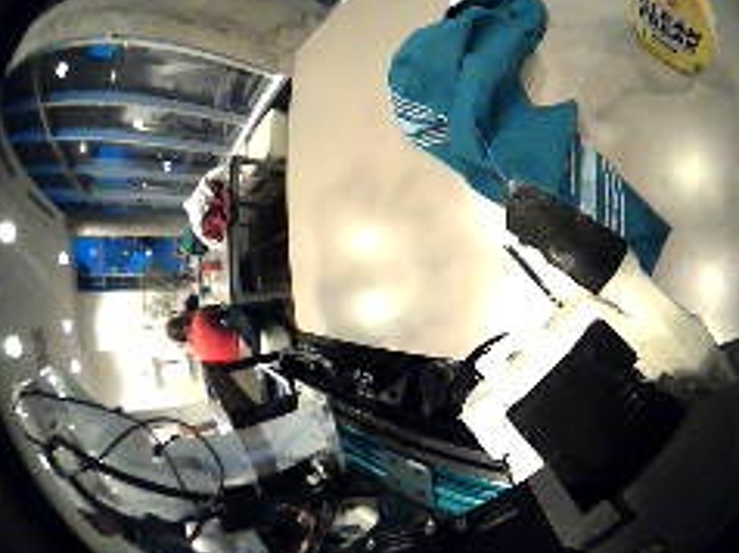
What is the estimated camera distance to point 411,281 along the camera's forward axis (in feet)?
1.099

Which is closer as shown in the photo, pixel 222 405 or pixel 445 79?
pixel 445 79

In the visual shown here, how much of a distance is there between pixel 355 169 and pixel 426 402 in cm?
70.9

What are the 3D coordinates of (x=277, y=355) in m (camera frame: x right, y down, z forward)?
(-0.515, 0.447, 1.271)

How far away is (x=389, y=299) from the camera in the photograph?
1.207ft

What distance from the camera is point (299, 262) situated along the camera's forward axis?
1.944 feet

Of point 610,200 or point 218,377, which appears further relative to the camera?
point 218,377

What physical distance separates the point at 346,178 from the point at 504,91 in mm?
328

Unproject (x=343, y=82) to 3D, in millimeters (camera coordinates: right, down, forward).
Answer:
(-74, -444, 434)

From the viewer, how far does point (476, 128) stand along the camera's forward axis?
6.34 inches

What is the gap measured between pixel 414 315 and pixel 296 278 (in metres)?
0.377

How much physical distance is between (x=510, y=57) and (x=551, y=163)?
0.123 meters

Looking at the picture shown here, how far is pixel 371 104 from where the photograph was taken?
0.374 meters

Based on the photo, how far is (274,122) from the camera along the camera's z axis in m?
1.710

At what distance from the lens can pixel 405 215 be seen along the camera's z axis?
1.109ft

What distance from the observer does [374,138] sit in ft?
1.230

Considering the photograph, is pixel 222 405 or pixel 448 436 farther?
pixel 222 405

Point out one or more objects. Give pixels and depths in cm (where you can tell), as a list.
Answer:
- cloth (482, 85): 15.0 cm
- bottle (662, 10)
